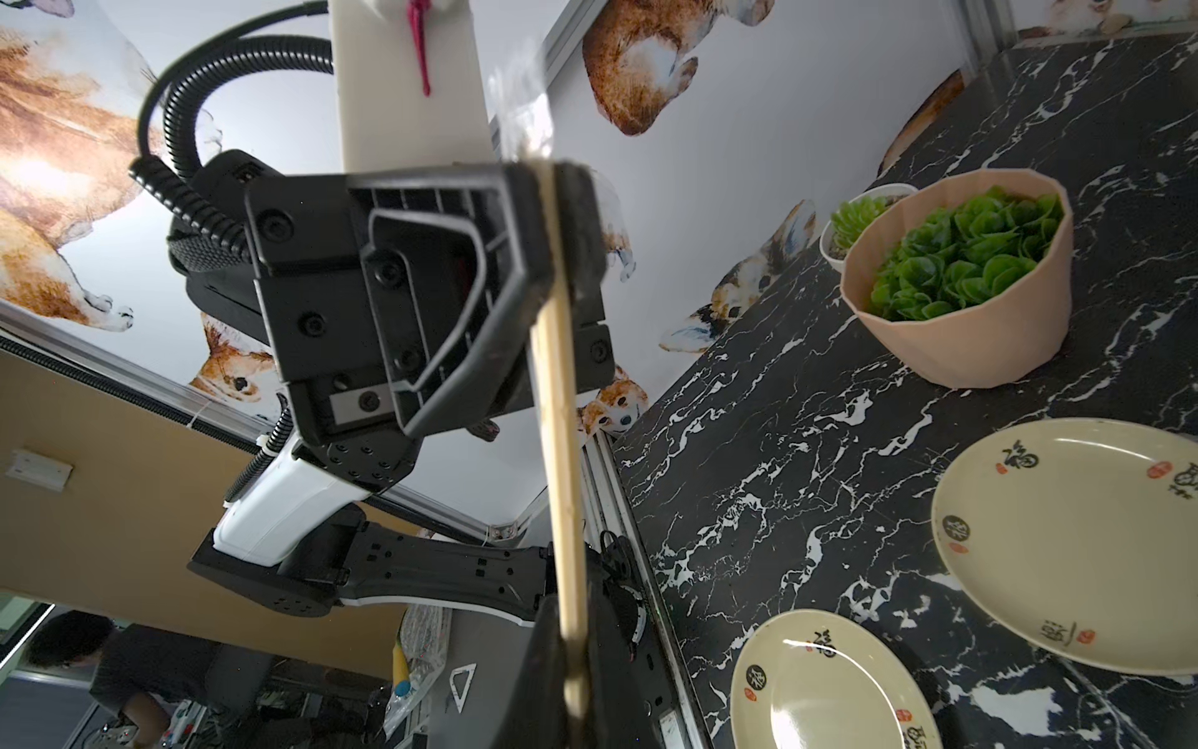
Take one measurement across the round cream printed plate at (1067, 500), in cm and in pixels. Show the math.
Physical size ≈ 14.5 cm
Edge pixels: (1065, 419), (1065, 656)
Size in pixels = 656 - 419 = 237 px
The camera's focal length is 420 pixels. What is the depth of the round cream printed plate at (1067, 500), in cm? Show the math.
Distance from the camera = focal length * physical size / size in pixels = 420 * 14.5 / 237 = 25.7 cm
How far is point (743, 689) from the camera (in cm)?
37.1
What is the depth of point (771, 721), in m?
0.351
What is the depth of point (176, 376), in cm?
56.3
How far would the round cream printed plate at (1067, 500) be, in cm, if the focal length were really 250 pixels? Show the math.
Distance from the camera = focal length * physical size / size in pixels = 250 * 14.5 / 237 = 15.3 cm
